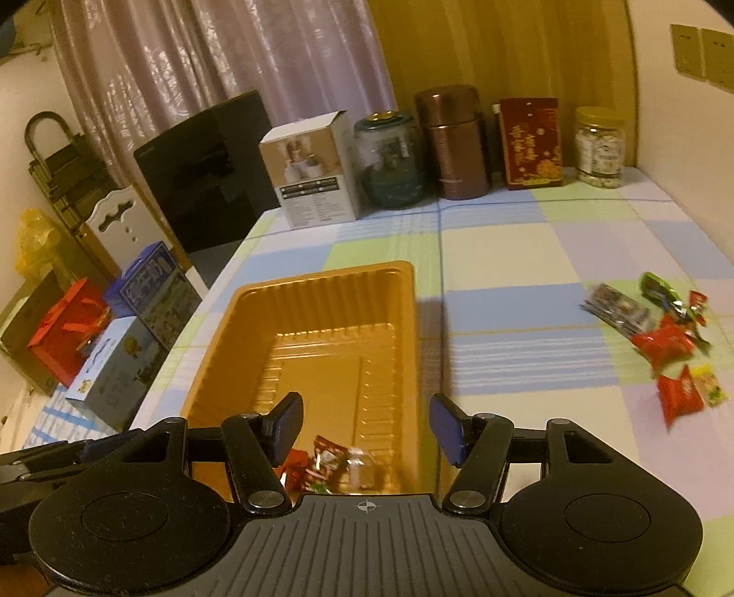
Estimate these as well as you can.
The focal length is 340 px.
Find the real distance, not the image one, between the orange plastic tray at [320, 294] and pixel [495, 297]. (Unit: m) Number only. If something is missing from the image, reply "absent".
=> 0.200
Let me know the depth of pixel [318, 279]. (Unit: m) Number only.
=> 0.377
